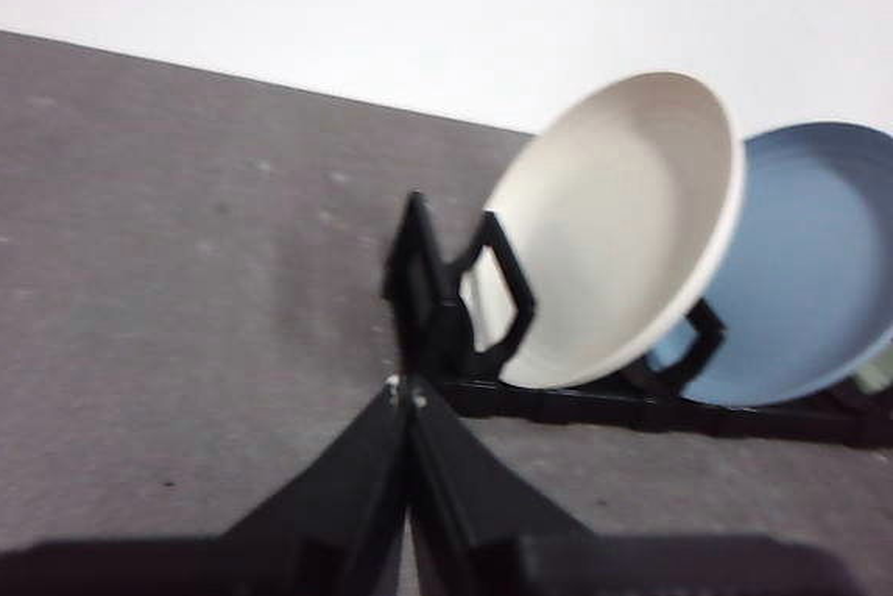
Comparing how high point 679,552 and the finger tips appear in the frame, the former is lower.
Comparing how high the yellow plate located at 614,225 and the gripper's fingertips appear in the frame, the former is higher.
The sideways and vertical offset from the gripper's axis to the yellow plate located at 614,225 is 5.0 inches right and 2.3 inches down.
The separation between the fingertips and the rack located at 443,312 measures 8.9 inches.
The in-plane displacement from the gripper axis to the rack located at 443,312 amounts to 0.7 inches right and 3.1 inches down.
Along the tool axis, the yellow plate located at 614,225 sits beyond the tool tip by 11.6 inches.
